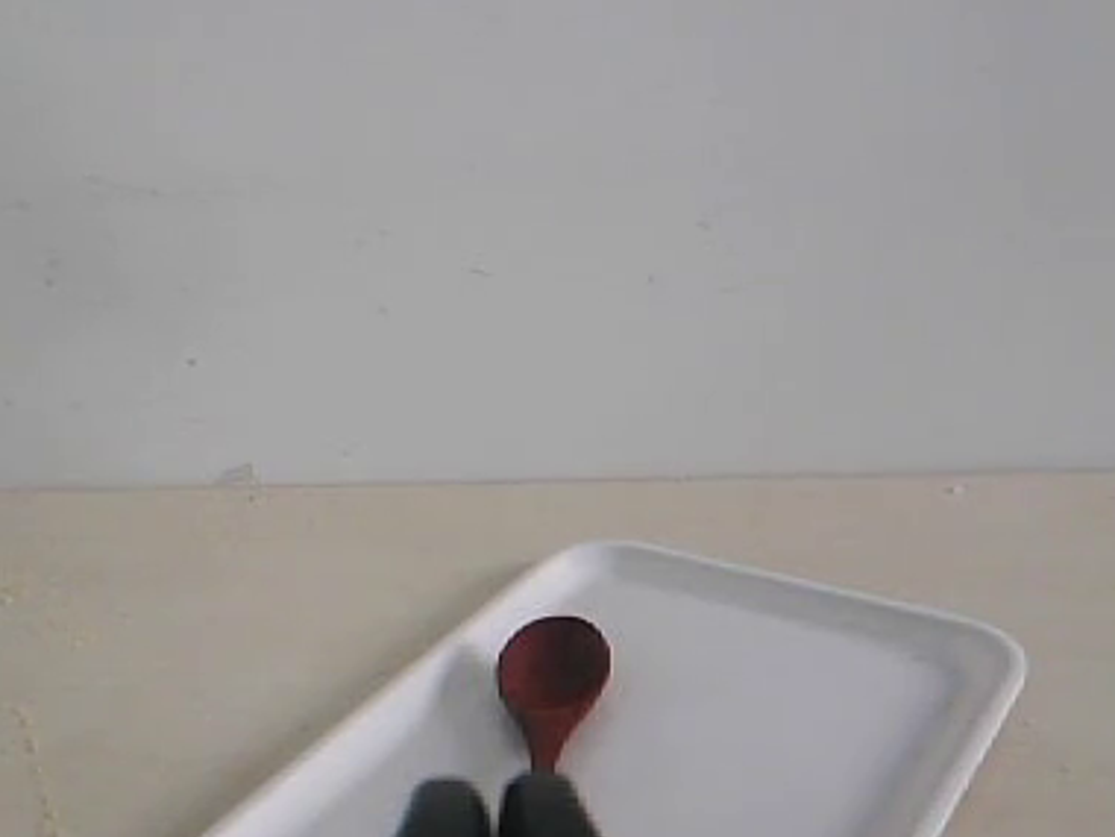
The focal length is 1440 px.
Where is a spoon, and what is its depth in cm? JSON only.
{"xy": [553, 668], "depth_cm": 52.6}
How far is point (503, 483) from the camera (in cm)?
71.4
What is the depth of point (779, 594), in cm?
58.1
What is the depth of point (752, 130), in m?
0.62
